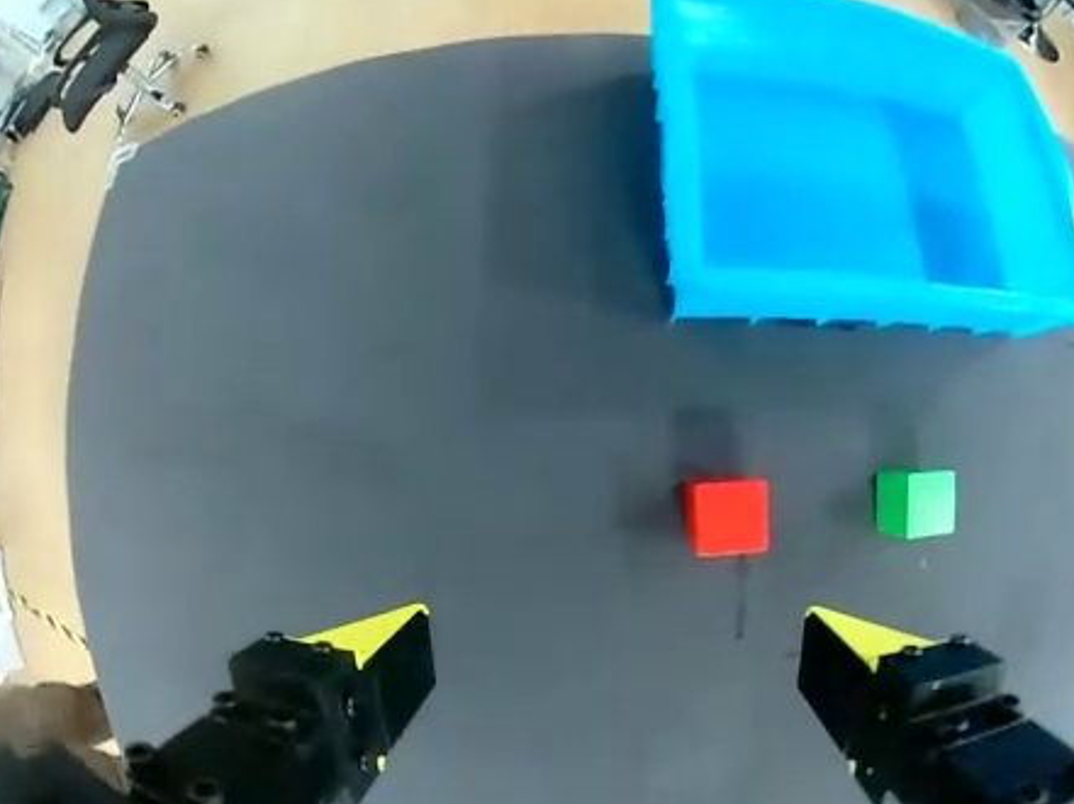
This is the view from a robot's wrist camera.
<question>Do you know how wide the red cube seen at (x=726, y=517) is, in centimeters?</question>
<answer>3.5 cm</answer>
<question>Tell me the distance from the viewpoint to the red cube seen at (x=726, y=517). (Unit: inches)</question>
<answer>7.8 in</answer>
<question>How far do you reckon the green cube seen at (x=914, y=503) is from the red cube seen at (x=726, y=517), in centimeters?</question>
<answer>8.9 cm</answer>
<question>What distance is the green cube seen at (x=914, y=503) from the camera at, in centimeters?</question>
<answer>19.9 cm</answer>
